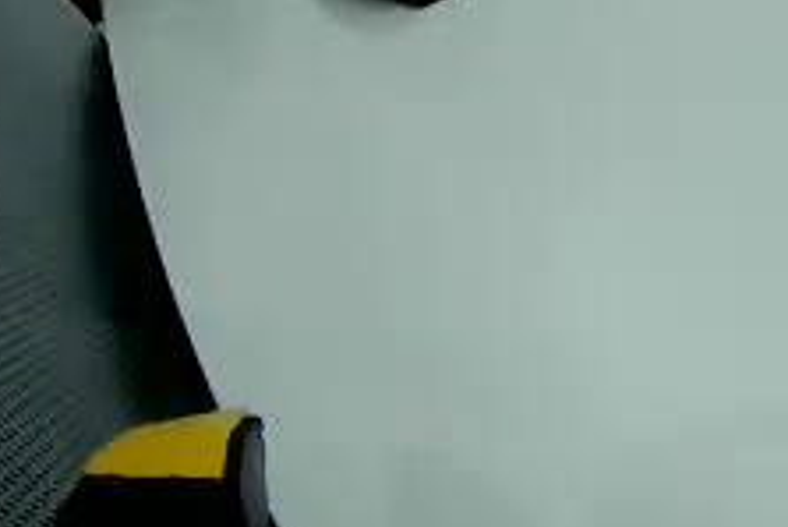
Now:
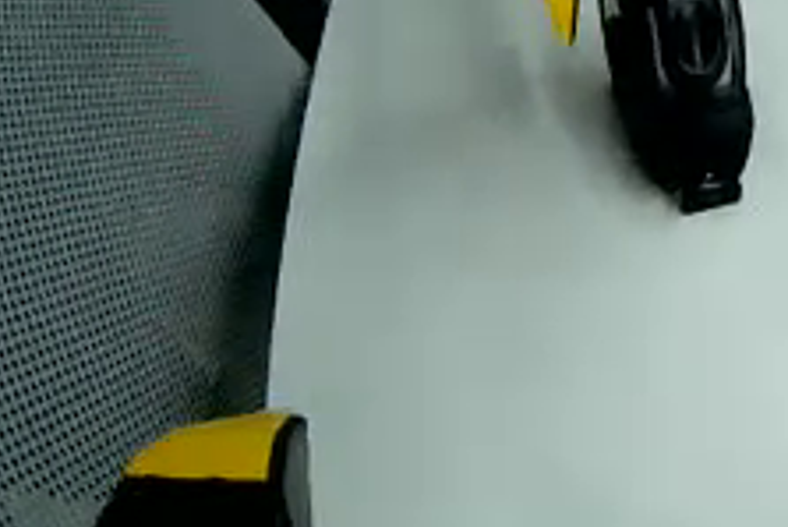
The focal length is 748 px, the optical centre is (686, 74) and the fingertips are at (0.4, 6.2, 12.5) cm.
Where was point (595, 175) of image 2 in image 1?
[340, 5]
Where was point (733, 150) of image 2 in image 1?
out of view
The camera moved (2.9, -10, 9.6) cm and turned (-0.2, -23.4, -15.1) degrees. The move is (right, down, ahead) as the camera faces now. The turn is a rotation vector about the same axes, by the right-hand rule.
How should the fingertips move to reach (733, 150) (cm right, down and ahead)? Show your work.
Match in image 1: out of view, so can't triangulate
Depth ≈ 27.3 cm
Right of the camera = (x − centre x) × depth / focal length = (733 − 686) × 27.3 / 748 = 1.7 cm
Down from the camera = (y − centre y) × depth / focal length = (150 − 74) × 27.3 / 748 = 2.8 cm
From the fingertips = (right, down, depth) − fingertips = (1.7, 2.8, 27.3) − (0.4, 6.2, 12.5) = (1.3, -3.4, 14.8) cm
Between the fingers? no
